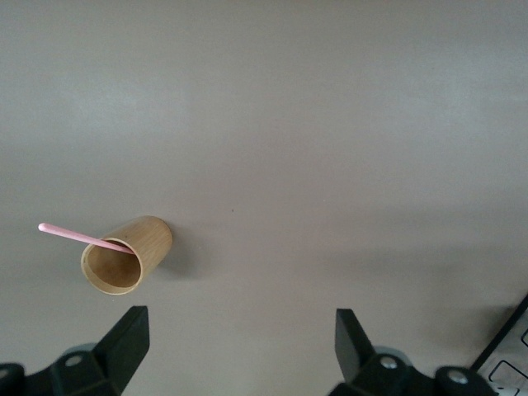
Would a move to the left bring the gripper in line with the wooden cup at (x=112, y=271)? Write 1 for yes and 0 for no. 1
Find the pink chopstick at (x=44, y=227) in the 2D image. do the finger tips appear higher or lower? The finger tips are lower in the 2D image.
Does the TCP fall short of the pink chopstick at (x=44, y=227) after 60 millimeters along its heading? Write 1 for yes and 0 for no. 1
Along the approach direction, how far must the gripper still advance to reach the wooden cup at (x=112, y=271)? 11.2 inches in the pointing direction.
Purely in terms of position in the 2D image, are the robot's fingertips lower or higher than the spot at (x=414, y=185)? The robot's fingertips are lower in the 2D image.
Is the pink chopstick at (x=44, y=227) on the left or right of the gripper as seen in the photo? left
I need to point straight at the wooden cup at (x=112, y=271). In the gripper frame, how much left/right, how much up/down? It's 8.1 inches left and 3.0 inches down.
